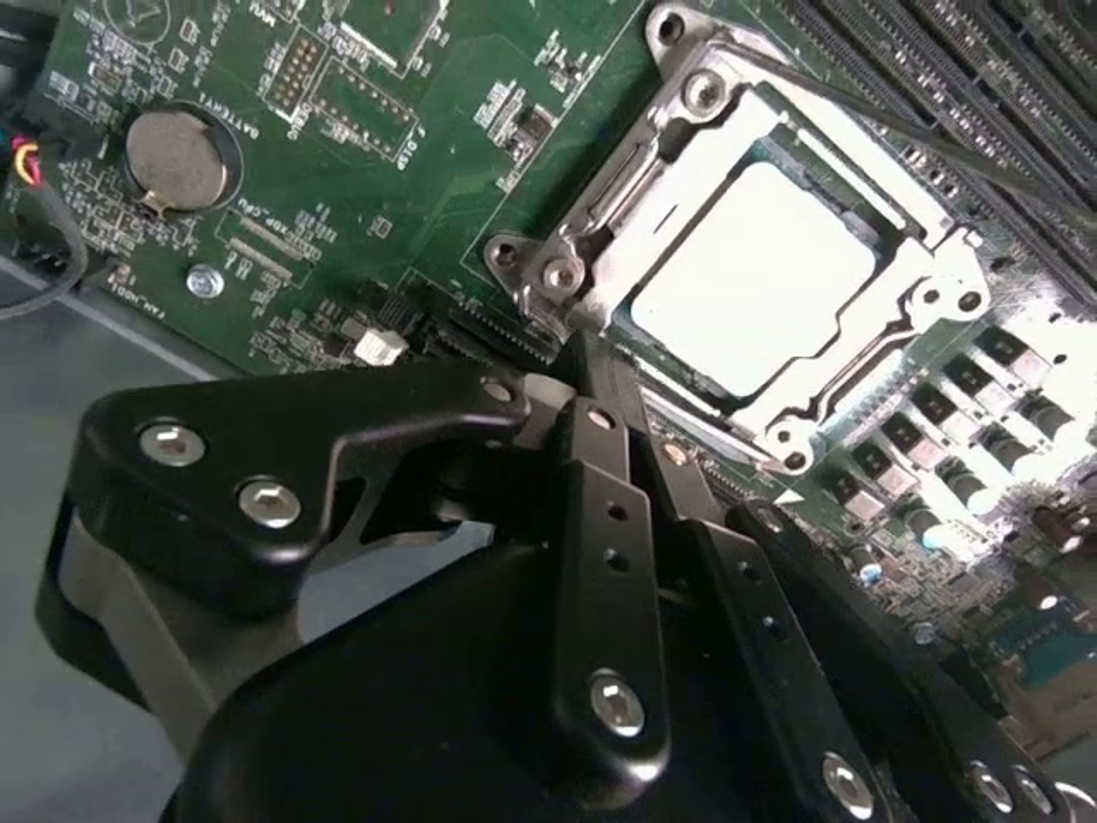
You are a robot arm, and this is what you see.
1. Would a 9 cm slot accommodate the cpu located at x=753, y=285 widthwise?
yep
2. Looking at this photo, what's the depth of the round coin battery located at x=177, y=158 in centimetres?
14.0
